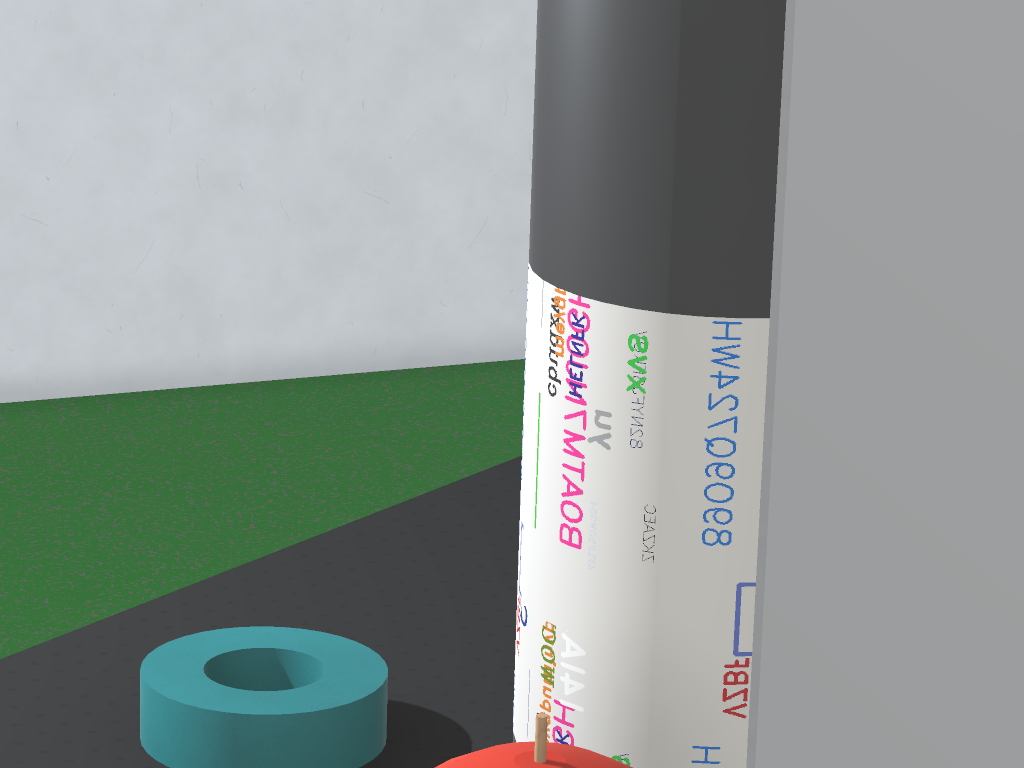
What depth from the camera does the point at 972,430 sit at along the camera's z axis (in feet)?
2.220

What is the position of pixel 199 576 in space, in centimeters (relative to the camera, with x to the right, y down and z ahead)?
(-25.4, 15.6, 307.0)

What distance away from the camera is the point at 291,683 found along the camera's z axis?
39.72 inches

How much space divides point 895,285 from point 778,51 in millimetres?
144

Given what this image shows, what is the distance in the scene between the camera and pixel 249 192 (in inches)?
139.88

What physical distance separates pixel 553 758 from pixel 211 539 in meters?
2.374

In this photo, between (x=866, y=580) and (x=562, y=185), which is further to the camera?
(x=562, y=185)

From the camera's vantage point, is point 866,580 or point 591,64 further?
point 591,64

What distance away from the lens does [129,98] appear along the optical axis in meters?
3.482

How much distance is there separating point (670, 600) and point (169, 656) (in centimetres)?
19.9

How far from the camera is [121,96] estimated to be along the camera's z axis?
3478 millimetres

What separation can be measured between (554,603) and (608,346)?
0.066 metres

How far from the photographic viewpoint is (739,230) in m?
0.821

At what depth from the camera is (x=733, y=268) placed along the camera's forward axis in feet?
2.701

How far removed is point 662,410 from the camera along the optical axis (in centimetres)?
83.5

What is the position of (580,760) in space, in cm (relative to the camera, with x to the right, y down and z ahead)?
(1.5, 8.0, 80.2)

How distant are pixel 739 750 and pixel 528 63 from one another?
9.182ft

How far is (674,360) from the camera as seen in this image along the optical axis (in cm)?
83.1

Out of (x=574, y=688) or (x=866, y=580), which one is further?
(x=574, y=688)

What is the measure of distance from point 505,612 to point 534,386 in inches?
9.53

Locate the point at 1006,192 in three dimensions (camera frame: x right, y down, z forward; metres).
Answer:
(0.087, -0.034, 0.663)
